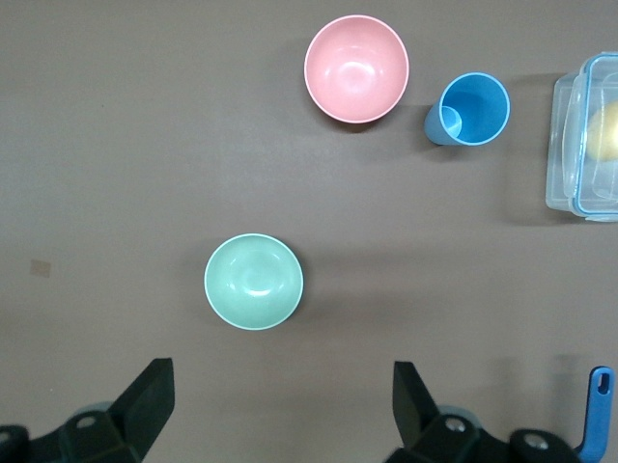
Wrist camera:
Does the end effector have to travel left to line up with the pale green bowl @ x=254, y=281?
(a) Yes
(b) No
(a) Yes
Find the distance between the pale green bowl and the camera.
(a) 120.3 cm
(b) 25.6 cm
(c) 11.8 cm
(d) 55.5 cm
(d) 55.5 cm
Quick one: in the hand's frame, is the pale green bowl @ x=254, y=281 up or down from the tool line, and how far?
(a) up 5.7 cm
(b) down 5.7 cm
(b) down 5.7 cm
